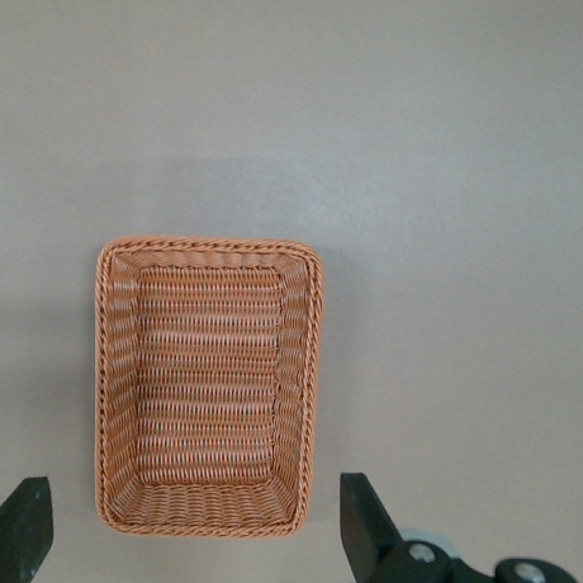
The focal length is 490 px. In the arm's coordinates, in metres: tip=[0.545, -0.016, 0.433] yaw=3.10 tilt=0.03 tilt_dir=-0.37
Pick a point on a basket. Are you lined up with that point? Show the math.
Basket: pixel (209, 322)
Going straight down, the gripper lands at: (225, 316)
Gap right in the image ≈ -0.018 m
Gap up in the image ≈ -0.007 m
Image right, in the arm's axes = (cos(yaw), sin(yaw)) = (cos(3.10), sin(3.10)) = (-0.999, 0.042)
Image up, in the arm's axes = (-sin(yaw), cos(yaw)) = (-0.042, -0.999)
Move = gap right × image right + gap up × image up = -0.018 × (-0.999, 0.042) + (-0.007) × (-0.042, -0.999) = (0.018, 0.006) m
Goal = tip + move = (0.545, -0.016) + (0.018, 0.006) = (0.563, -0.010) m
Distance to move = √(0.018² + 0.006²) = 0.019 m
Lined up (within 0.02 m)? 0.019 < 0.02, so yes
